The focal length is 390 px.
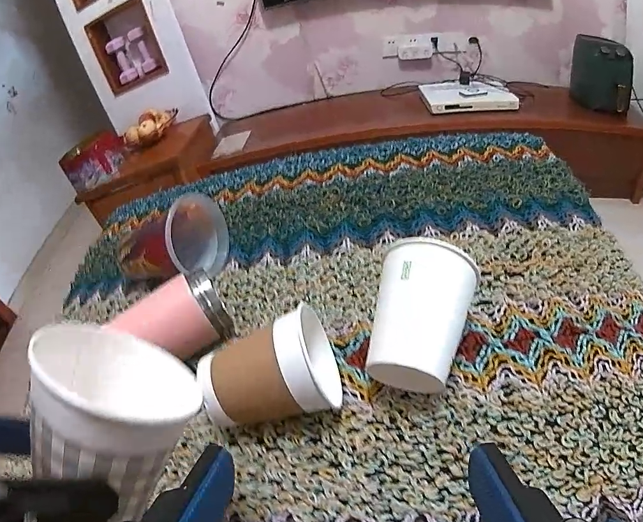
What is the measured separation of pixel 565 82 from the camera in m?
1.354

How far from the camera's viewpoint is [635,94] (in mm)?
1107

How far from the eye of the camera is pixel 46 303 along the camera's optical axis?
5.632 ft

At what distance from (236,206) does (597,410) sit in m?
0.434

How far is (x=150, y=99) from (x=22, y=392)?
4.439 feet

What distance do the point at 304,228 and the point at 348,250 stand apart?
2.54 inches

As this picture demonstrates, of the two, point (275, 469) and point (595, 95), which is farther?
point (595, 95)

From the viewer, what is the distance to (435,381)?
0.220 m

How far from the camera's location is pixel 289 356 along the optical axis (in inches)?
8.69

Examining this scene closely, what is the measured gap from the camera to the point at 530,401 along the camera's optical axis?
0.733 feet

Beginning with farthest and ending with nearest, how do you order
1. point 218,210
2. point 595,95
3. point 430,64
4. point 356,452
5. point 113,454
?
point 430,64 > point 595,95 > point 218,210 > point 356,452 > point 113,454

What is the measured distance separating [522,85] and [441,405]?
1598mm

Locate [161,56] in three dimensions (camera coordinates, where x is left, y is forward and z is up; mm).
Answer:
(640, 1343, 855)

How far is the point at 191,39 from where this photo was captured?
4.503 ft

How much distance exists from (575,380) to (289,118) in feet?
4.727

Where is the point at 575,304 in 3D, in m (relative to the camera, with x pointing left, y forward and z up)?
(-0.203, 0.269, -0.026)

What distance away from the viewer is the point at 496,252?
12.90 inches

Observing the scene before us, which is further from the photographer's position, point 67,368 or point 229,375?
point 229,375

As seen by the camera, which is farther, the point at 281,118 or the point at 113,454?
the point at 281,118

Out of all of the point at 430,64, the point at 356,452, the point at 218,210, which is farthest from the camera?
the point at 430,64

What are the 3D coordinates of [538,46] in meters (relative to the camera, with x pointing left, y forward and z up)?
(-0.843, 1.278, 0.947)

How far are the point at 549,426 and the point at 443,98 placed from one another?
4.196ft

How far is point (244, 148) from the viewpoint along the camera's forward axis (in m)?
1.364
